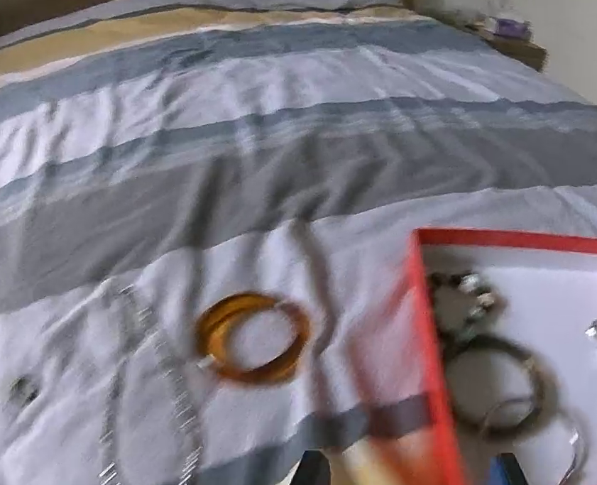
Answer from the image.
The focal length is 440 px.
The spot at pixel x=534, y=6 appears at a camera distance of one thousand five hundred fifty-eight millimetres.
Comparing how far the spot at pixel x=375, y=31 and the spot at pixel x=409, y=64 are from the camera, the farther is the spot at pixel x=375, y=31.
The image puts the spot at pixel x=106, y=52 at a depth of one thousand nine millimetres.
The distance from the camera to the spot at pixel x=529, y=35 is one thousand six hundred twelve millimetres.
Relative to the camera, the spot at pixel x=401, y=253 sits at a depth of three hundred forty-six millimetres.
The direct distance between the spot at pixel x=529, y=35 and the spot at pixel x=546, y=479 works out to one thousand nine hundred seventy millimetres.
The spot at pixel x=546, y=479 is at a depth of one hundred ninety-seven millimetres.
